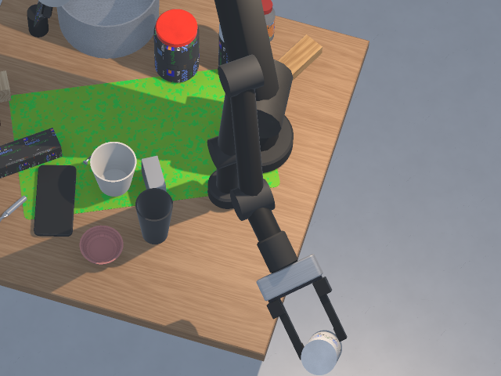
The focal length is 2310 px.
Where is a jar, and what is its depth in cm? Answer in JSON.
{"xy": [176, 45], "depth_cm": 428.3}
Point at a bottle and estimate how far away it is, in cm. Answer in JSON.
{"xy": [321, 352], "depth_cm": 385.1}
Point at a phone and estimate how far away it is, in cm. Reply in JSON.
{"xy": [55, 200], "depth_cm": 425.8}
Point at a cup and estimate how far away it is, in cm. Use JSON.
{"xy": [113, 168], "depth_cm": 429.6}
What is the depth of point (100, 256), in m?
4.21
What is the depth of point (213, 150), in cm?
412.2
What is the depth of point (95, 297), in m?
4.17
